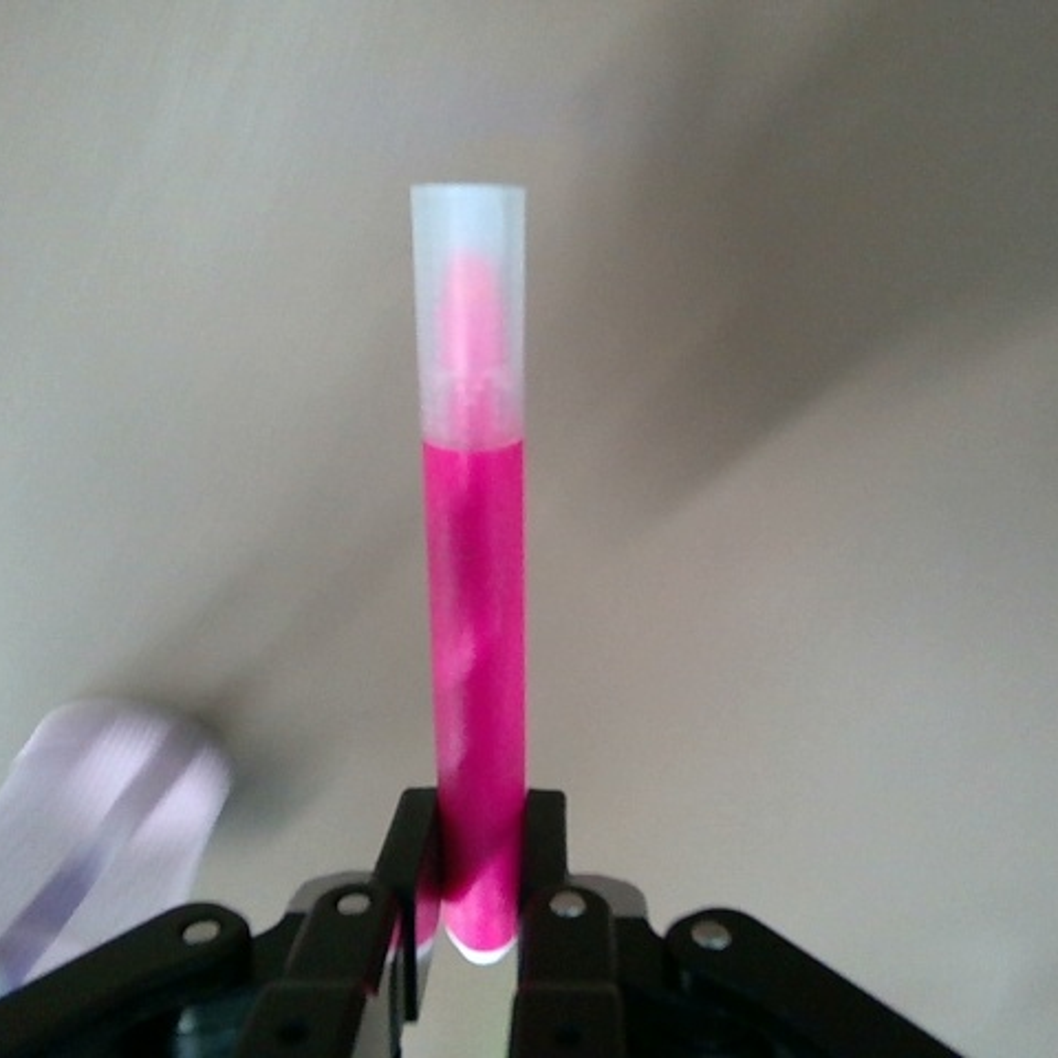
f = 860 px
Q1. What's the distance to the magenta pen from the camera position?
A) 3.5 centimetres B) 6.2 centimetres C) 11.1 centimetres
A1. C) 11.1 centimetres

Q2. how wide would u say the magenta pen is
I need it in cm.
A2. 1.4 centimetres.

